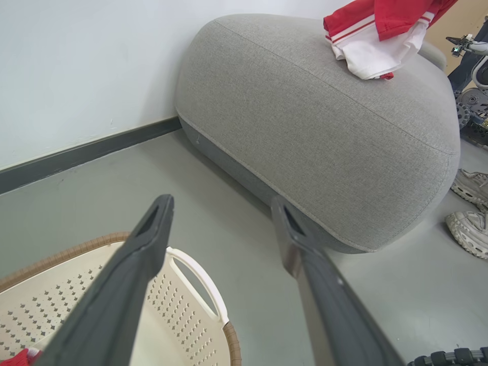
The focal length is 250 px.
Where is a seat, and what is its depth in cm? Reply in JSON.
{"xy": [310, 127], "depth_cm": 40.4}
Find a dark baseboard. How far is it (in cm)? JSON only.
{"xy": [21, 173], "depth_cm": 43.4}
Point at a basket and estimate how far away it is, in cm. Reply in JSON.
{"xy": [199, 269], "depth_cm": 29.0}
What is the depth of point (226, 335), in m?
0.272
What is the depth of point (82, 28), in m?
0.366
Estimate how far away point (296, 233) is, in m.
0.093
